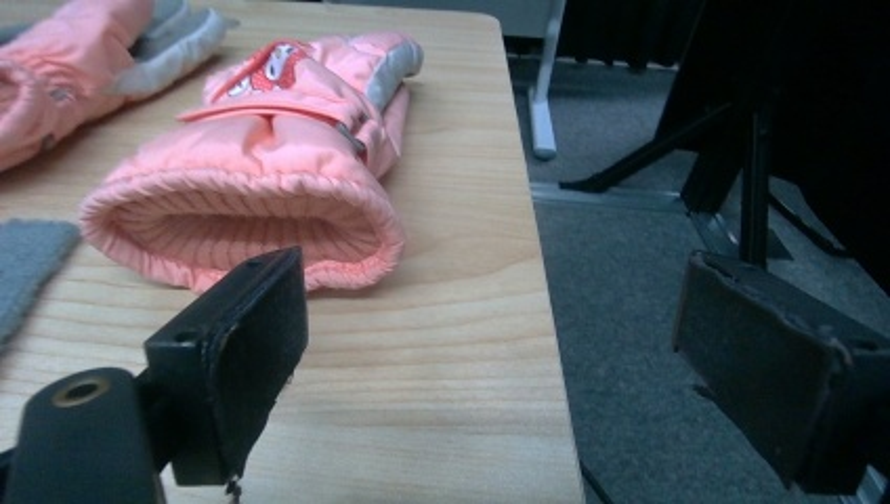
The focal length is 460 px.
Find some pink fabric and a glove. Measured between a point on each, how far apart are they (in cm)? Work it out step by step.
Pink fabric: at (250, 183), depth ≈ 12.8 cm
Glove: at (72, 74), depth ≈ 22.0 cm
Gap across the image ≈ 14.3 cm
Depth gap = 22.0 − 12.8 = 9.2 cm
Straight-line distance = √(gap across the image² + depth gap²) = √(14.3² + 9.2²) = 17.0 cm
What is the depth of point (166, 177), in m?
0.13
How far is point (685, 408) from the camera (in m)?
0.82
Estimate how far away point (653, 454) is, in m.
0.75
